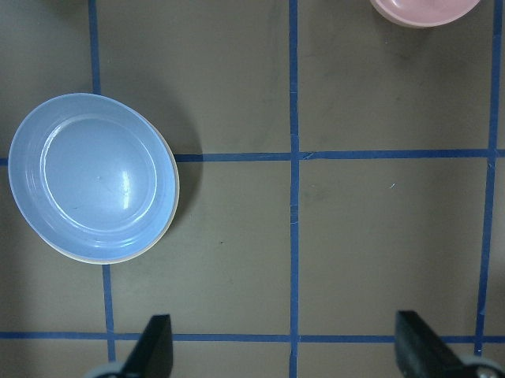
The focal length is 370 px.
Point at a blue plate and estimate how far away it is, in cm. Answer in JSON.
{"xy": [93, 177], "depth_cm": 46.5}
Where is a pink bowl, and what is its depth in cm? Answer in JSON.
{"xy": [413, 13], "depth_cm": 41.7}
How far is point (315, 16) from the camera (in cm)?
43.6
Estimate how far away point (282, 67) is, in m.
0.45
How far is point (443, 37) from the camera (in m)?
0.43
